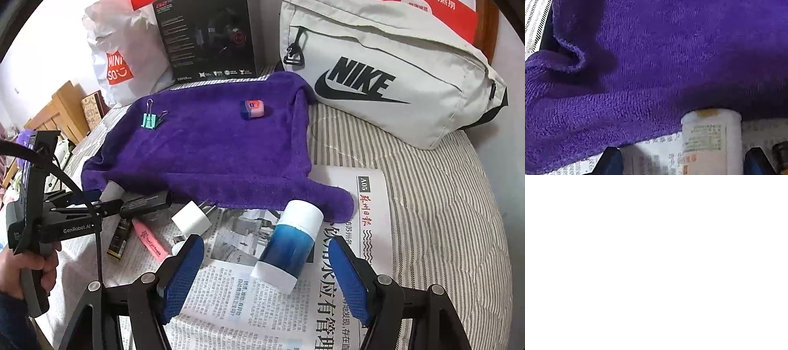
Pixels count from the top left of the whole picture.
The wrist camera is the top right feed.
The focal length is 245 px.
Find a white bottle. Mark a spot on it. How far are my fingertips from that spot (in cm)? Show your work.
Where the fingertips would meet: pixel (683, 153), depth ≈ 13.1 cm
White bottle: pixel (712, 147), depth ≈ 9.7 cm
Forward = object depth - fingertip depth = 9.7 - 13.1 = -3.4 cm
Right of the fingertips ≈ 1.2 cm
Down from the fingertips ≈ -1.1 cm
Distance = √(forward² + right² + down²) = √((-3.4)² + 1.2² + (-1.1)²) = 3.8 cm
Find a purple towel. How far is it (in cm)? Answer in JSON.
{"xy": [727, 20], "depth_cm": 16.1}
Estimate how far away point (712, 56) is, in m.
0.147
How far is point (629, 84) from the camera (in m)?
0.137
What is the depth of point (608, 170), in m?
0.095
